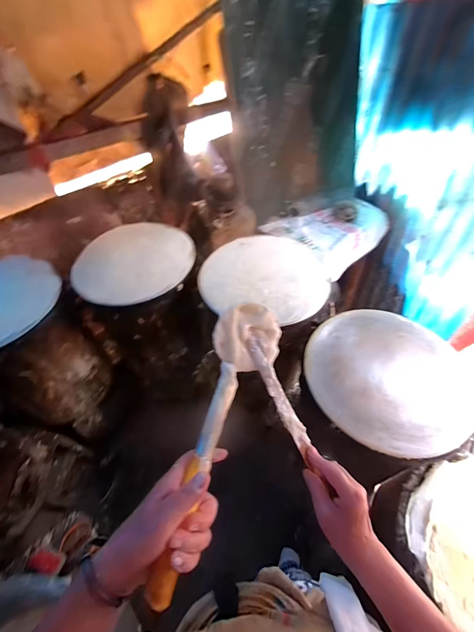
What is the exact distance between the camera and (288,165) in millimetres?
1149

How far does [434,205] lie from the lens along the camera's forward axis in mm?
1069

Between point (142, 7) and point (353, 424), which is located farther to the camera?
point (142, 7)

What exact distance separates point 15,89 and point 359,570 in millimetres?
1247

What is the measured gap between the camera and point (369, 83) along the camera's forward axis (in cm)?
107.7

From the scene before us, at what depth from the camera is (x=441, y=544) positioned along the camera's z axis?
57.7cm

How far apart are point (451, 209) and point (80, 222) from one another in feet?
4.506

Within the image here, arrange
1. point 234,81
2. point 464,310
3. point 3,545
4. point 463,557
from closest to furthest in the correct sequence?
point 463,557, point 3,545, point 234,81, point 464,310

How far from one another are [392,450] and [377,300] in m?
1.094

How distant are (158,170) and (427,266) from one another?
1148 millimetres

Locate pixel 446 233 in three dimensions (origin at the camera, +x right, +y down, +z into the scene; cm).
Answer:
(76.6, -30.3, 106.9)

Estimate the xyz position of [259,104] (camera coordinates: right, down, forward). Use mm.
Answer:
(78, -746, 1029)

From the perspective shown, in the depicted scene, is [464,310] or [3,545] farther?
[464,310]

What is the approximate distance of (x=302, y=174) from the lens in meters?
1.185

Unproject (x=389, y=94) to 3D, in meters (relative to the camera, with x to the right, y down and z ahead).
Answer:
(0.547, -0.792, 1.046)

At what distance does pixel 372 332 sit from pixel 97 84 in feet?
3.620

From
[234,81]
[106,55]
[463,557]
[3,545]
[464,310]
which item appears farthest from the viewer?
[464,310]

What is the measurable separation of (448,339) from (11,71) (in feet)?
5.816

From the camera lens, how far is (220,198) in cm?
108.8

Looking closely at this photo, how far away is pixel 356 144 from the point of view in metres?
1.199

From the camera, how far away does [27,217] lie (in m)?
1.077

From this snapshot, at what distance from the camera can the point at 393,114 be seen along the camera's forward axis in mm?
1068

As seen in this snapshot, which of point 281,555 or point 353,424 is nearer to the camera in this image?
point 353,424
